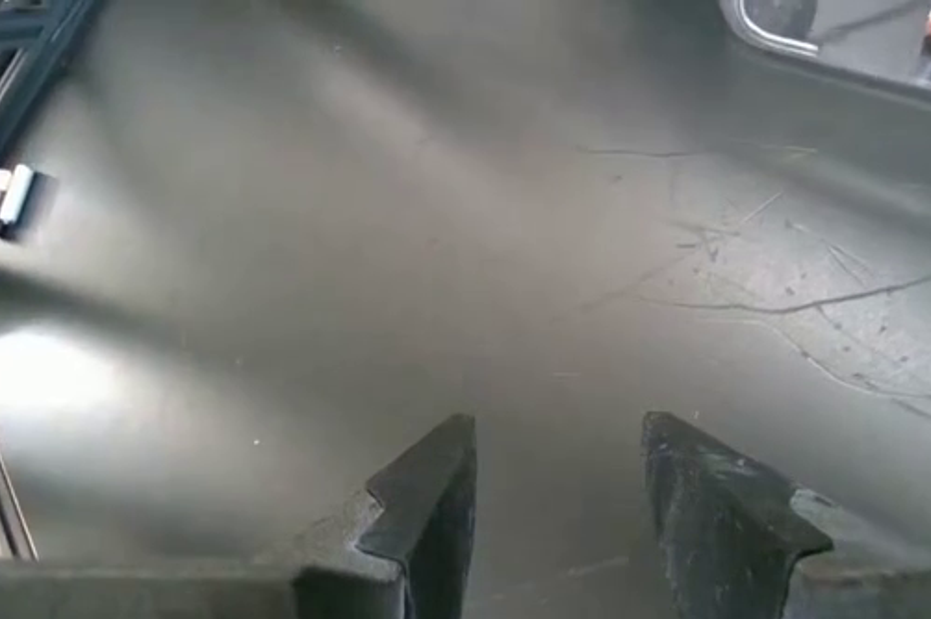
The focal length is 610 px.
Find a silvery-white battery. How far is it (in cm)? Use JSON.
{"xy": [23, 175], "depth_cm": 43.1}
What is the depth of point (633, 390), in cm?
19.5
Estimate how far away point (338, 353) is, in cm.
25.9
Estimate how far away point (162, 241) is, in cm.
34.3
